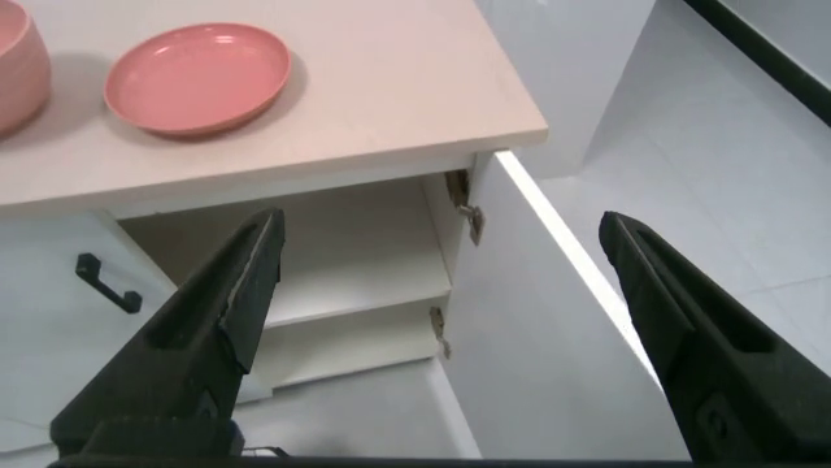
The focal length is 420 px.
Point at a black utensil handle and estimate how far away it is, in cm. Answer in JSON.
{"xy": [87, 267], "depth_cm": 40.3}
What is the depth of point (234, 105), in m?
0.394
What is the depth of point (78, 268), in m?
0.401
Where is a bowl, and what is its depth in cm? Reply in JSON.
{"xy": [24, 56], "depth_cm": 33.2}
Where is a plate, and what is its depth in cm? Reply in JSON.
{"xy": [198, 79], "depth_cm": 41.7}
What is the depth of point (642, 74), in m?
1.681
